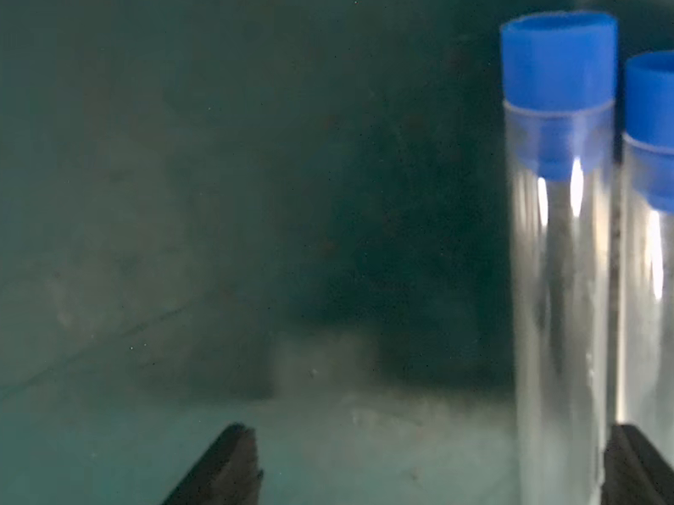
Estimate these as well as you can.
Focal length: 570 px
**Question:** So which is further, the spot at pixel (599, 344) or the spot at pixel (671, 27)?
**Answer:** The spot at pixel (599, 344).

**Question:** how far is the spot at pixel (371, 282) from the spot at pixel (545, 397) in real life
(Unit: inches)
**Answer:** 1.4 inches.

**Question:** Depth estimate for the spot at pixel (671, 391), please. (Unit: inches)
**Answer:** 3.7 inches.

**Question:** camera to the spot at pixel (371, 282) distance pls
(Unit: inches)
**Answer:** 3.8 inches.

